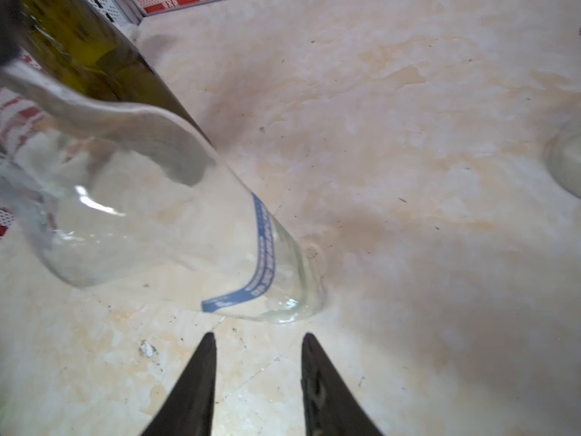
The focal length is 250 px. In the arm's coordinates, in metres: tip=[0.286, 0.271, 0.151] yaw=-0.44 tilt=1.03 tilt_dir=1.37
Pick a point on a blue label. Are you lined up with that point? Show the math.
Blue label: at (262, 280)
Where the gripper would land if lowered vertically: (316, 357)
Error right in the picture ≈ -0.002 m
Error up in the picture ≈ 0.027 m
Picture right, in the arm's axes = (cos(yaw), sin(yaw)) = (cos(-0.44), sin(-0.44)) = (0.905, -0.426)
Picture up, in the arm's axes = (-sin(yaw), cos(yaw)) = (0.426, 0.905)
Move = error right × picture right + error up × picture up = -0.002 × (0.905, -0.426) + 0.027 × (0.426, 0.905) = (0.010, 0.025) m
Goal = tip + move = (0.286, 0.271) + (0.010, 0.025) = (0.296, 0.296) m
Distance to move = √(0.010² + 0.025²) = 0.027 m
Lined up (within 0.02 m)? 0.027 ≥ 0.02, so no
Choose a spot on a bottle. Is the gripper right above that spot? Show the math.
Bottle: at (72, 42)
Where the gripper would land if lowered vertically: (316, 357)
Error right in the picture ≈ -0.129 m
Error up in the picture ≈ 0.188 m
Picture right, in the arm's axes = (cos(yaw), sin(yaw)) = (cos(-0.44), sin(-0.44)) = (0.905, -0.426)
Picture up, in the arm's axes = (-sin(yaw), cos(yaw)) = (0.426, 0.905)
Move = error right × picture right + error up × picture up = -0.129 × (0.905, -0.426) + 0.188 × (0.426, 0.905) = (-0.037, 0.225) m
Goal = tip + move = (0.286, 0.271) + (-0.037, 0.225) = (0.249, 0.496) m
Distance to move = √((-0.037)² + 0.225²) = 0.228 m
Lined up (within 0.02 m)? 0.228 ≥ 0.02, so no
